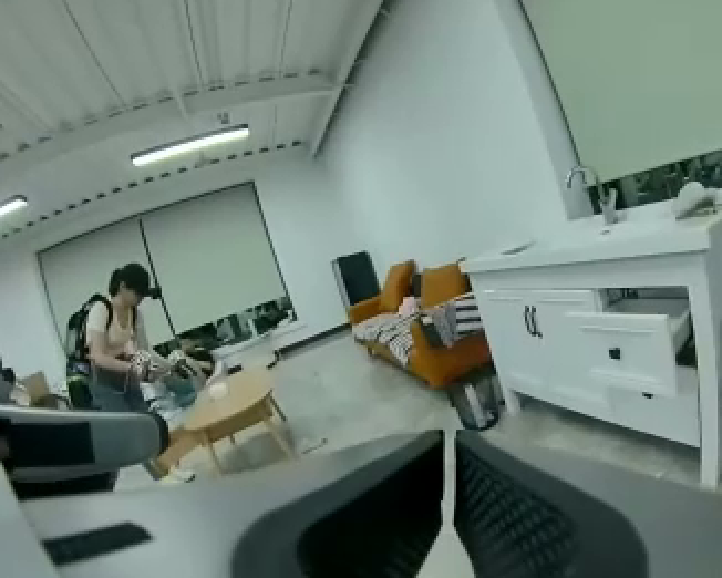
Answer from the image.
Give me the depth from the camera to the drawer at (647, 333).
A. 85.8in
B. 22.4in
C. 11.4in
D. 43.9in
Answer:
B.
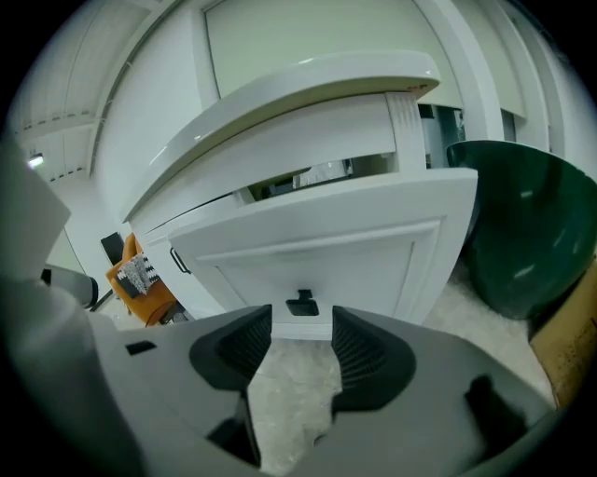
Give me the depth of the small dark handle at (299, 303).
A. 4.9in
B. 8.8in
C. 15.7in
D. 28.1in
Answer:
A.
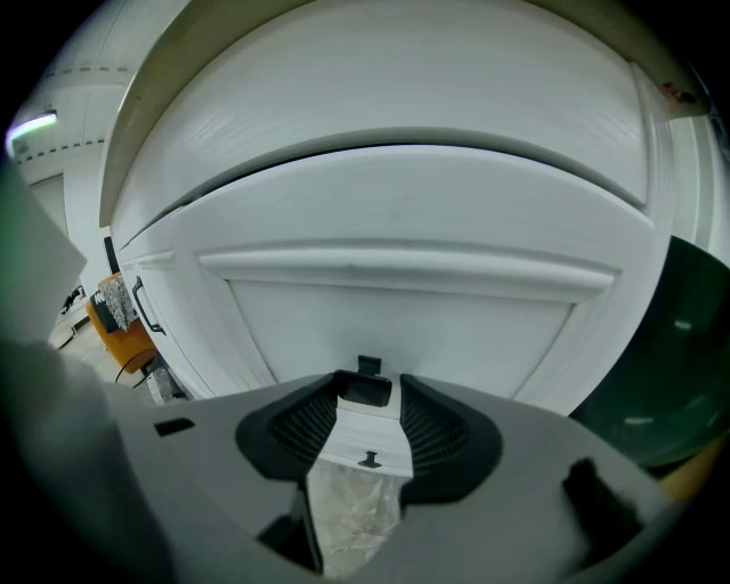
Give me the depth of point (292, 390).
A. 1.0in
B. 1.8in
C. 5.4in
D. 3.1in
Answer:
D.
